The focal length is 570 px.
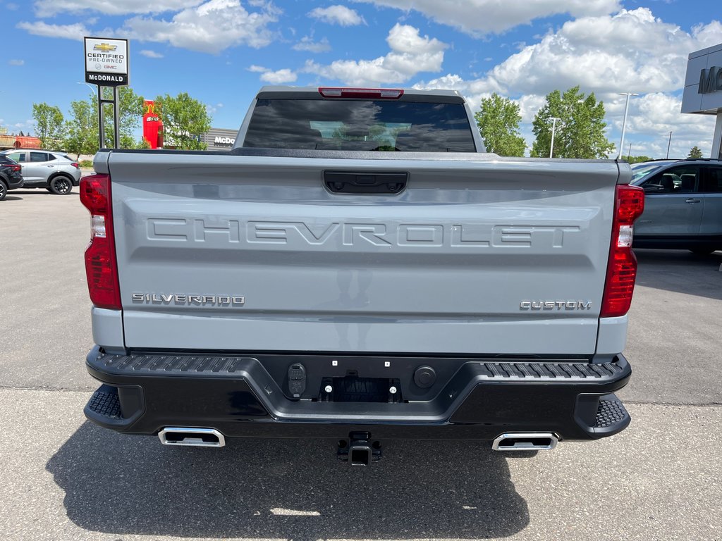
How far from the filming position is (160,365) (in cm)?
242

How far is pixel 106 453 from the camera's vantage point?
3525mm

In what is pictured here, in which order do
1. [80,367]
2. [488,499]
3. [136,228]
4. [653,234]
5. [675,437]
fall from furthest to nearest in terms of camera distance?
[653,234] → [80,367] → [675,437] → [488,499] → [136,228]

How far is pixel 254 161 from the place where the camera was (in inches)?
92.0

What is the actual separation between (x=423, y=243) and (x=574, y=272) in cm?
66

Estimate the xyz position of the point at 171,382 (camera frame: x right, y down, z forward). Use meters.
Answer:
(-0.79, 0.47, 2.38)

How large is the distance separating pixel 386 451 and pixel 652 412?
2164 mm

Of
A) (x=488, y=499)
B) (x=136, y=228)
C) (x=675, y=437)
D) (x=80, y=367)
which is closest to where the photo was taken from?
(x=136, y=228)

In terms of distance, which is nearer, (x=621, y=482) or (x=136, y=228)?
(x=136, y=228)

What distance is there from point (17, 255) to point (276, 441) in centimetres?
872

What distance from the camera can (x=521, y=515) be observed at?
2979mm

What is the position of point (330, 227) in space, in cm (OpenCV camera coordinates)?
(-13, -18, 237)

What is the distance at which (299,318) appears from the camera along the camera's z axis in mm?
2469

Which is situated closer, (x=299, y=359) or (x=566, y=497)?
(x=299, y=359)

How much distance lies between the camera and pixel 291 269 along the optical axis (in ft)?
7.89

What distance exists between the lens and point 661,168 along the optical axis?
10.7m

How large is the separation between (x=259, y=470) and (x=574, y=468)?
1908mm

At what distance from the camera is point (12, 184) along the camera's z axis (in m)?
20.7

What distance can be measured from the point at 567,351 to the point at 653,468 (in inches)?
61.4

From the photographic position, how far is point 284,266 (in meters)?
2.40

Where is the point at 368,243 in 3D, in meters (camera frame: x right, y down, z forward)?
(0.03, -0.11, 2.38)

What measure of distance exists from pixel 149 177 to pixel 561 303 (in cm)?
182

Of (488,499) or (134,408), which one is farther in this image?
(488,499)
